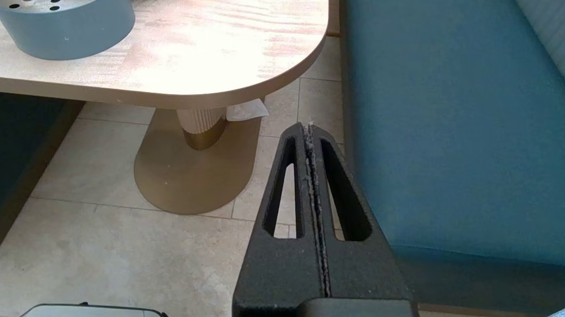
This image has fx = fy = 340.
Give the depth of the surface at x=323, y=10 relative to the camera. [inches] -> 15.3 in
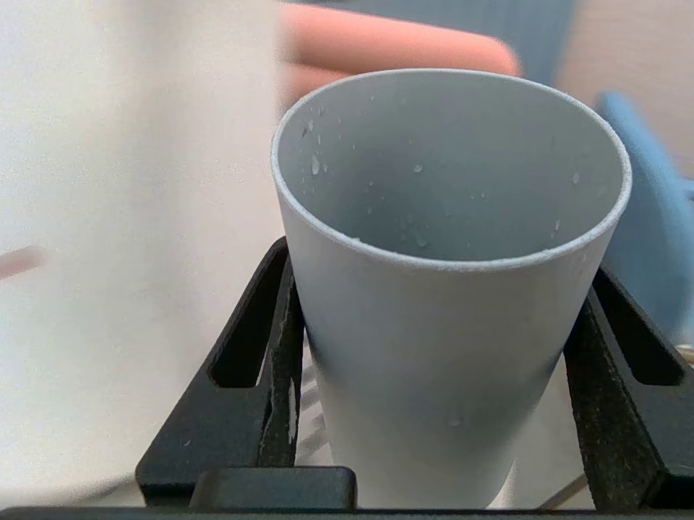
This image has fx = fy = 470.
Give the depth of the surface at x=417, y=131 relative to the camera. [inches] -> 5.3 in
